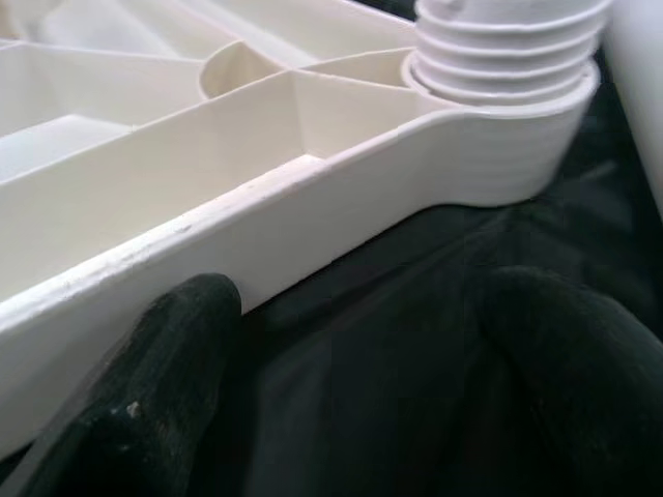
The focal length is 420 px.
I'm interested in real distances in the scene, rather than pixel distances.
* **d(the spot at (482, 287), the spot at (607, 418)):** 3.5 centimetres
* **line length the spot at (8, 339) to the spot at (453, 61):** 11.1 centimetres
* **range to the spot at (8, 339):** 7.0 centimetres
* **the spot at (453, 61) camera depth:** 10.6 centimetres
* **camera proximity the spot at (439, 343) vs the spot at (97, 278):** the spot at (97, 278)
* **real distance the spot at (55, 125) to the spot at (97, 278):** 14.3 centimetres
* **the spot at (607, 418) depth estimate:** 6.3 centimetres
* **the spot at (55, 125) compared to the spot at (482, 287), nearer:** the spot at (482, 287)
